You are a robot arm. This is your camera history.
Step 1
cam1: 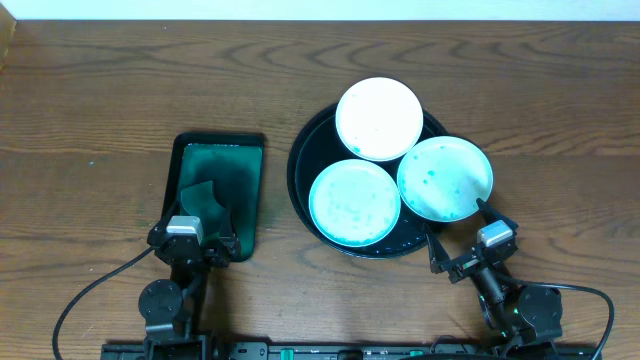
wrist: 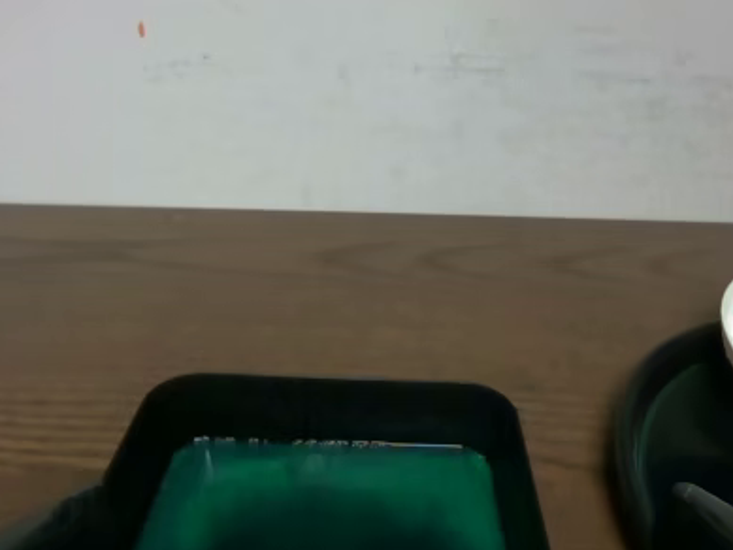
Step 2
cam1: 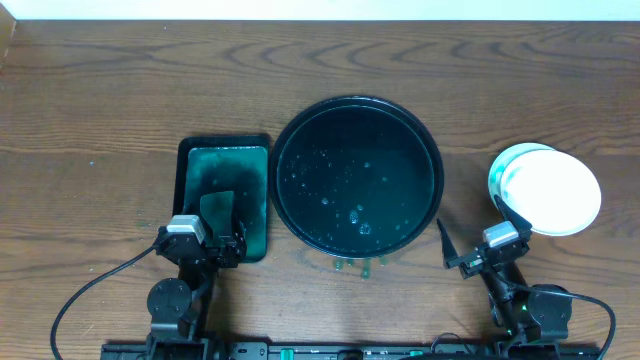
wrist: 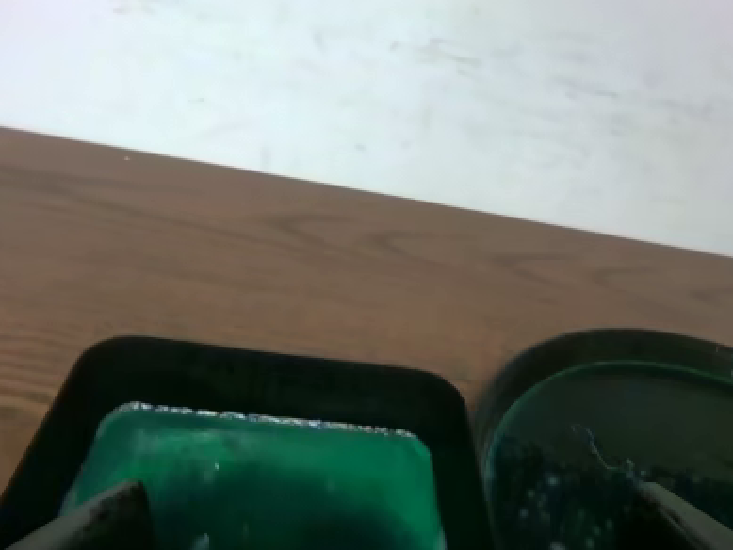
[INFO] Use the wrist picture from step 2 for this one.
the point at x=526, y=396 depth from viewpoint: 36.8 centimetres
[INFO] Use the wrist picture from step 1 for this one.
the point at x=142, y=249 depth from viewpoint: 53.3 centimetres
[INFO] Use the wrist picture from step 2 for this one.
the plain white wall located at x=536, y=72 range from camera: 54.5 centimetres
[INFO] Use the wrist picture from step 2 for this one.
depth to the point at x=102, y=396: 29.8 centimetres
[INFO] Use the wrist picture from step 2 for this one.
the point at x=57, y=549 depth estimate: 7.1 centimetres
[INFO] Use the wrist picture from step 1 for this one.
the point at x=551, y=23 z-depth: 52.2 centimetres
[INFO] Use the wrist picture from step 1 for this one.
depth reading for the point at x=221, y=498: 29.6 centimetres
